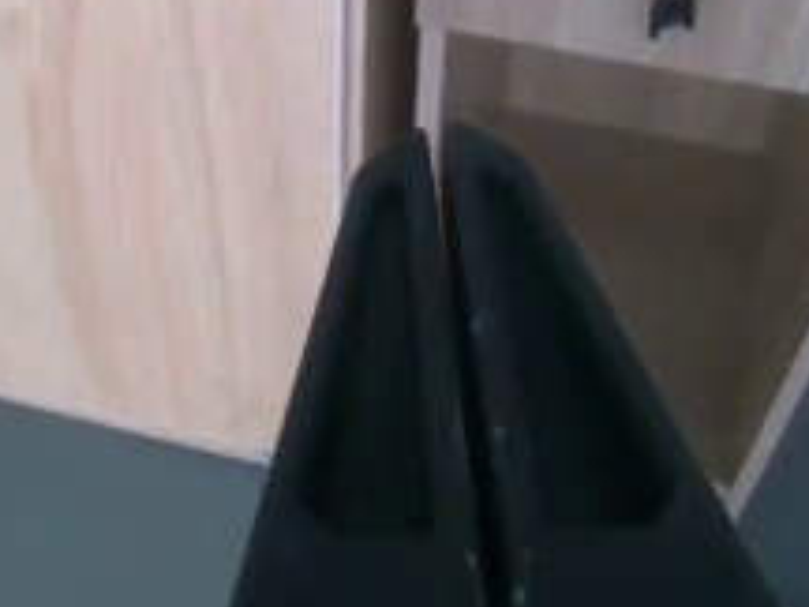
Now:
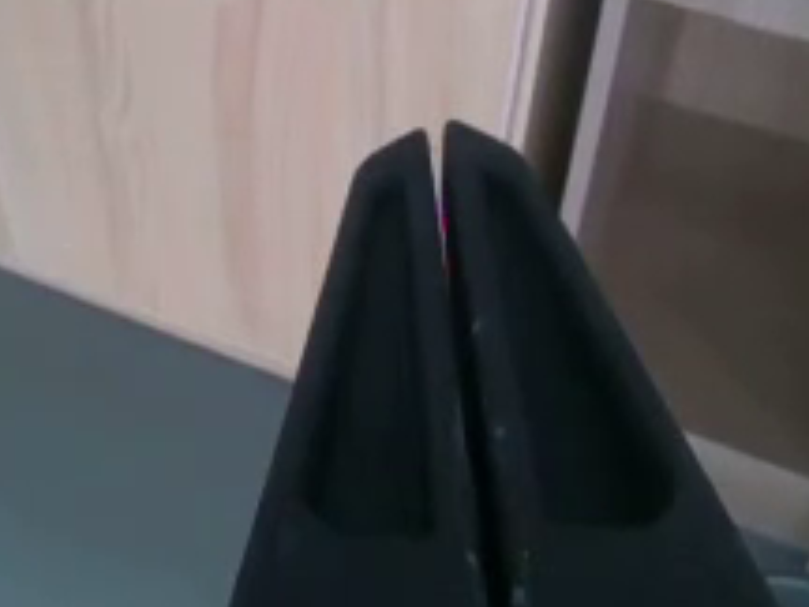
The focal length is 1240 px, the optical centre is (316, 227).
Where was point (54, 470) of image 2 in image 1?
out of view
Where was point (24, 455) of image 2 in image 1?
out of view
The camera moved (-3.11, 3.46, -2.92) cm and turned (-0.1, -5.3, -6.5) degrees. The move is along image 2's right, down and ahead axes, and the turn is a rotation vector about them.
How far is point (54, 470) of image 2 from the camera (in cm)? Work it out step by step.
Match in image 1: out of view, so can't triangulate
Depth by eye ≈ 100.9 cm
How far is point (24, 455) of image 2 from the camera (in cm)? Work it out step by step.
Match in image 1: out of view, so can't triangulate
Depth by eye ≈ 101.8 cm
